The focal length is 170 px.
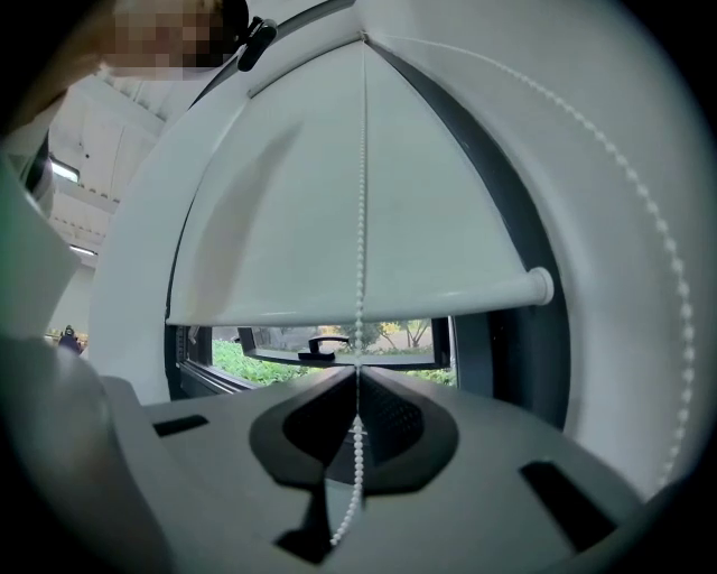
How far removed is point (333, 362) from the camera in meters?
0.42

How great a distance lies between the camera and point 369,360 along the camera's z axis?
39.8 cm

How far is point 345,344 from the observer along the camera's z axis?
1.399 feet

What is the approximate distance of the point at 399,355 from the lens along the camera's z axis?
377 millimetres

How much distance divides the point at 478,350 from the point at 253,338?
679 millimetres

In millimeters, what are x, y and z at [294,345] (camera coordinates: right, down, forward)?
(-202, 196, 492)

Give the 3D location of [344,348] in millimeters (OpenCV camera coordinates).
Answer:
(-37, 172, 429)

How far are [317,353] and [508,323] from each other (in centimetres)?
43.9

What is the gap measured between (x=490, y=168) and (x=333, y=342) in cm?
45.7

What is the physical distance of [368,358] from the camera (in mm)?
403

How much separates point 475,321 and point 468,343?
0.065ft

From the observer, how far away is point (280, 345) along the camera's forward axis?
51.4 centimetres

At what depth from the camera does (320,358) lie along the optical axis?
1.438 feet

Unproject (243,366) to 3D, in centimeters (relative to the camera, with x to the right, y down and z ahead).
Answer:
(-53.6, 38.7, 65.5)

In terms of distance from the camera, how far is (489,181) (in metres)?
0.11

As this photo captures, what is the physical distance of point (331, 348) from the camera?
44.1 cm
